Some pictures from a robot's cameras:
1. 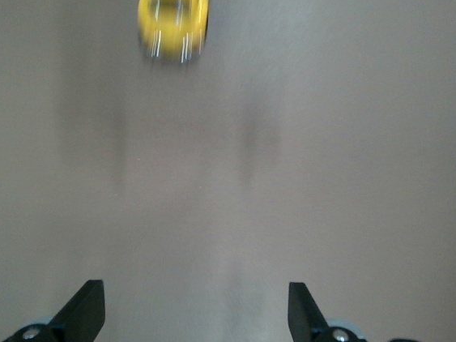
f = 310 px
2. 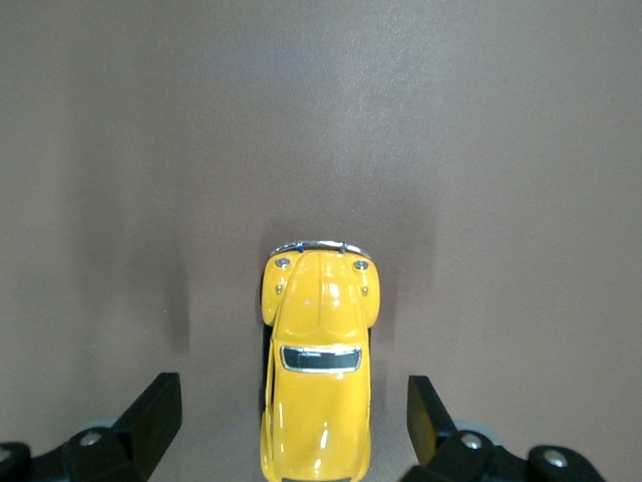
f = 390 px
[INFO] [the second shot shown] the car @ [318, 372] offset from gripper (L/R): Right by 1 centimeter.
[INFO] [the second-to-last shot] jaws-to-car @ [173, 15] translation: Left by 2 centimeters / up by 15 centimeters / forward by 4 centimeters.
